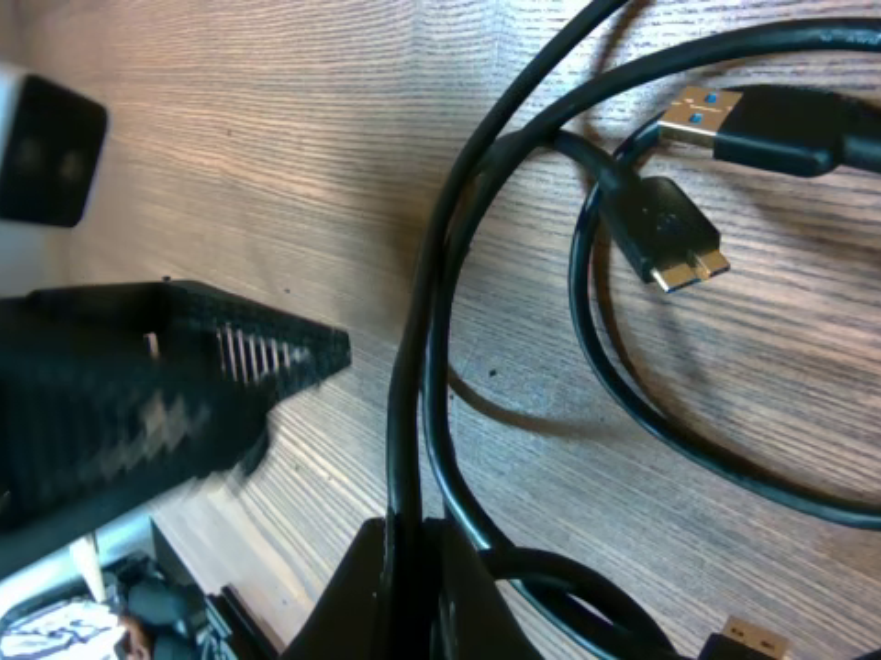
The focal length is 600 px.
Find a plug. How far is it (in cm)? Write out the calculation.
Position in the image: (665, 235)
Endpoints: (628, 261), (701, 211)
Apparent span = sqrt((701 - 628)^2 + (261 - 211)^2) = 88 px
Physical span: about 1.8 cm
Depth = focal length * physical span / apparent span = 600 * 1.8 / 88 = 12.3 cm
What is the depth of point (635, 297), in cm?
16.2
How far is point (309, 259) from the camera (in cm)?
28.5
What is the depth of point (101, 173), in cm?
50.8
